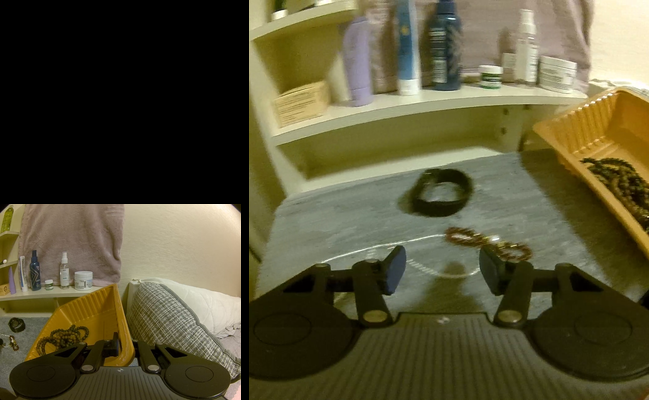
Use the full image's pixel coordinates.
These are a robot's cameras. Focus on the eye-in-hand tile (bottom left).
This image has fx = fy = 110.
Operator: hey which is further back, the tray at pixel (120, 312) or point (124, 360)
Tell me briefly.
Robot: The tray at pixel (120, 312), I'd say.
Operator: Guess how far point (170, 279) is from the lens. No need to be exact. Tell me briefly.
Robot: 21 in from the camera.
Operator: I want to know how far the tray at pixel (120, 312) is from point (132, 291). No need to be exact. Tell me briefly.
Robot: Roughly 12 in in a straight line.
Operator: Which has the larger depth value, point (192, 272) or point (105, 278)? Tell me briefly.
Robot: It's point (192, 272).
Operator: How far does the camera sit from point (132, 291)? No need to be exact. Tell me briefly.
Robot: Its depth is about 18 in.
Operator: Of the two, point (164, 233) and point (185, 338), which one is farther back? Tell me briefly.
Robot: That's point (164, 233).
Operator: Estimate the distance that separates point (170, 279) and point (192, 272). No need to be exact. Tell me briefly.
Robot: I get 7 in.
